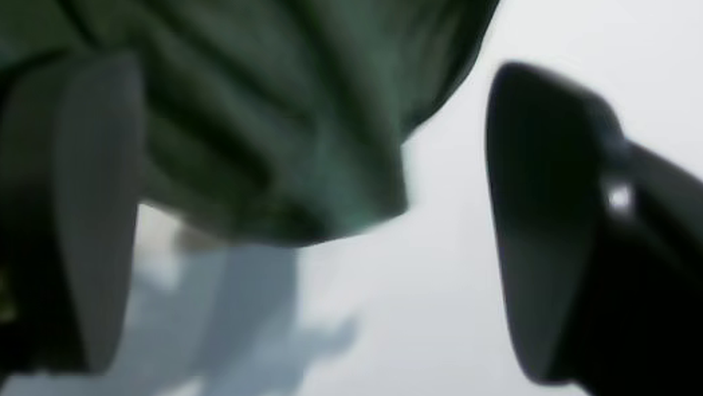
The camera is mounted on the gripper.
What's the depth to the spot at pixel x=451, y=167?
23.0 centimeters
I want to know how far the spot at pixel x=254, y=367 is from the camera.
23.0 centimeters
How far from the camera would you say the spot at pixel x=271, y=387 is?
23.6 centimeters
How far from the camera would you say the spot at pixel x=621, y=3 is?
22.9 centimeters
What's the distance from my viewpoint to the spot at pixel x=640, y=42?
23.7 centimeters
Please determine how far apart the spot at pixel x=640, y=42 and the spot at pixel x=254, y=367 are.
15.9 centimeters
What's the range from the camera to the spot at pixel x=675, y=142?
25.7 centimeters
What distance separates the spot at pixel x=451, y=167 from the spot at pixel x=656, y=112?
7.5 centimeters
